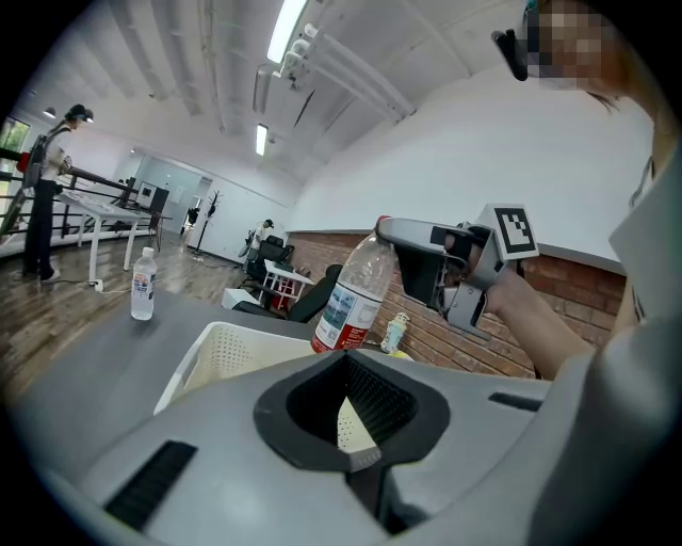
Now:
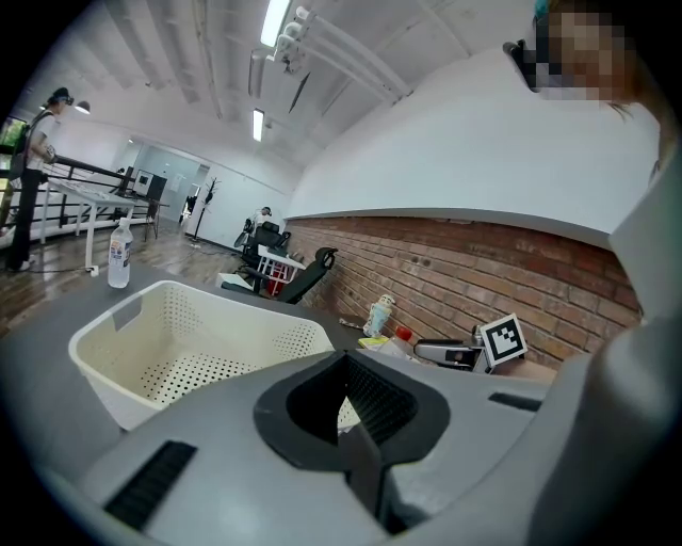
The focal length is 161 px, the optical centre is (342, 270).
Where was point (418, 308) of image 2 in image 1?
[431, 324]
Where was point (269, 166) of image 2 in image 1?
[271, 180]
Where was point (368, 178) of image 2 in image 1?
[376, 198]
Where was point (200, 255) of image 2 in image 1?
[204, 268]
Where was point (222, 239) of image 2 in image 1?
[224, 252]
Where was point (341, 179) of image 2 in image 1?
[347, 197]
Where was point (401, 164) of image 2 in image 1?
[409, 186]
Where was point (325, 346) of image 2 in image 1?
hidden
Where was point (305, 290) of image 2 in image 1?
[318, 309]
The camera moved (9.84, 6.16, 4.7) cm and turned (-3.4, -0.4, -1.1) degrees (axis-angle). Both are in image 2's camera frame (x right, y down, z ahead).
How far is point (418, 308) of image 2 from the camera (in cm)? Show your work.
Match in image 1: (431, 324)
Lens distortion: too large to triangulate
Estimated depth ≈ 71.8 cm
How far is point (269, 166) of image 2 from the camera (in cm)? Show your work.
Match in image 1: (271, 180)
Lens distortion: too large to triangulate
Estimated depth ≈ 391.1 cm
